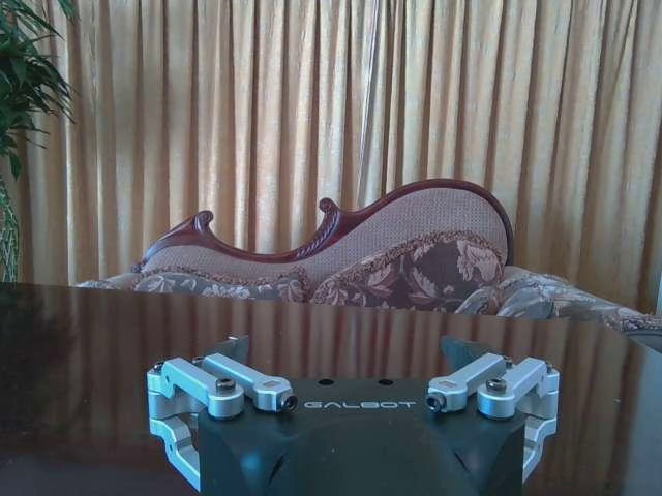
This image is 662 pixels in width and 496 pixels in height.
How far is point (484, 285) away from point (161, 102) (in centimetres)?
202.0

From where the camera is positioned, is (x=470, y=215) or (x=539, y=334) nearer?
(x=539, y=334)

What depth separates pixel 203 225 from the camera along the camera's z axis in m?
1.868

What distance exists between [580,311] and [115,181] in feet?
8.017

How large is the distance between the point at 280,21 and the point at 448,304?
178.6 cm

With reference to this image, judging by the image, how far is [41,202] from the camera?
2434mm

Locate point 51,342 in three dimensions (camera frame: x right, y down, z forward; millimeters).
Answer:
(-303, 101, 441)

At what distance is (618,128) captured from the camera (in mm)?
2158

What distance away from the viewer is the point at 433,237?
152.1cm

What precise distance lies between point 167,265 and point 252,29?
1.410 meters

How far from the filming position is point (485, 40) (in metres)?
2.177

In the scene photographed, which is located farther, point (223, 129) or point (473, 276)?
point (223, 129)

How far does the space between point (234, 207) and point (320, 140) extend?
640mm

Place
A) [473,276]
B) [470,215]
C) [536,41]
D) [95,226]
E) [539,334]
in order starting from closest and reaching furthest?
[539,334] → [473,276] → [470,215] → [536,41] → [95,226]

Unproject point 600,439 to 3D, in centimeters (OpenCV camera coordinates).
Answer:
(20.7, 14.3, 30.3)

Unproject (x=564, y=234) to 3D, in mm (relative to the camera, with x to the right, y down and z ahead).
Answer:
(1322, -93, 2236)

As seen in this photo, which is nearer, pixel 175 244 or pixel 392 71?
pixel 175 244

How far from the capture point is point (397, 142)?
2.272 meters

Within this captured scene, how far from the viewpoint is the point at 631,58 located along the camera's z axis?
6.954 ft

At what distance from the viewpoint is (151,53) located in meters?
2.303

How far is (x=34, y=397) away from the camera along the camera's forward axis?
12.96 inches

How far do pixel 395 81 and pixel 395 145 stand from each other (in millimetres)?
347

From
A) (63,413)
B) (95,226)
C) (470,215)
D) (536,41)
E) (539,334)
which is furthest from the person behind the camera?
(95,226)
